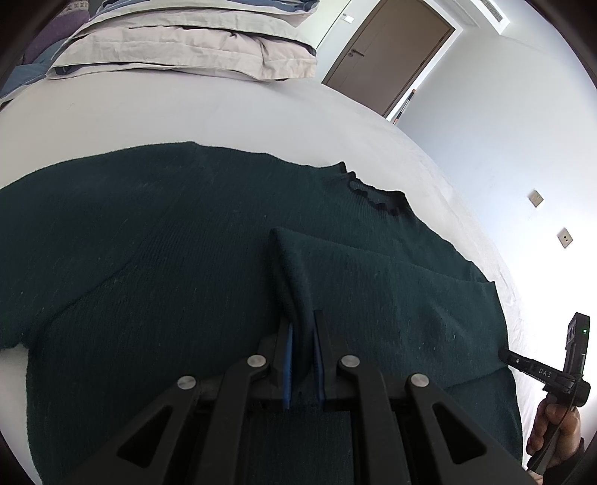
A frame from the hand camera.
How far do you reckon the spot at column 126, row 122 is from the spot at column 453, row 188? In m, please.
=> 0.930 metres
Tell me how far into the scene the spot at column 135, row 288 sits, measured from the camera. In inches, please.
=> 3.4 inches
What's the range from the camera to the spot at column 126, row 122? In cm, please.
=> 15.6 centimetres
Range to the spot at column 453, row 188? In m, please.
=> 0.685 metres
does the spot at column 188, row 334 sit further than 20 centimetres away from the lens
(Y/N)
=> N
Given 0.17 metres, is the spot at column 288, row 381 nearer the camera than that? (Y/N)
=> Y
